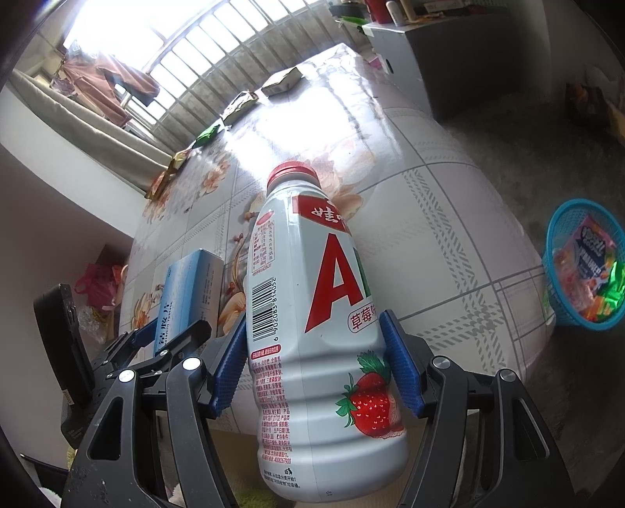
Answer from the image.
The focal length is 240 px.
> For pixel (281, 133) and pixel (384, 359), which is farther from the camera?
pixel (281, 133)
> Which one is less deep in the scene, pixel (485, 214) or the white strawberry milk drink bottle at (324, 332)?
white strawberry milk drink bottle at (324, 332)
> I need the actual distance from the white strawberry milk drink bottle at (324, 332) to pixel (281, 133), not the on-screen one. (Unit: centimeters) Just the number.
28.4
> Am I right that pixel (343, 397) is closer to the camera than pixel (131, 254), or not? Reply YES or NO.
YES
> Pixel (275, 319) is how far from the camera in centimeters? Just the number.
8.7
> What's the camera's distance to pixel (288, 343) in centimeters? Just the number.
8.0
